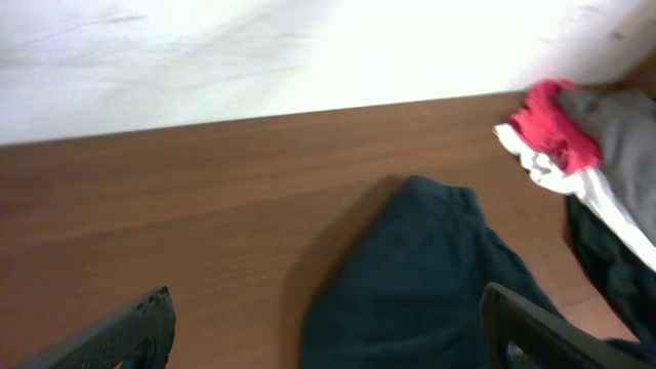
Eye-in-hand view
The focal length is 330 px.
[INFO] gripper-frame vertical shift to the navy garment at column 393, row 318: down by 20.6 cm
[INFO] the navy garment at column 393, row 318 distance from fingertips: 28.1 cm
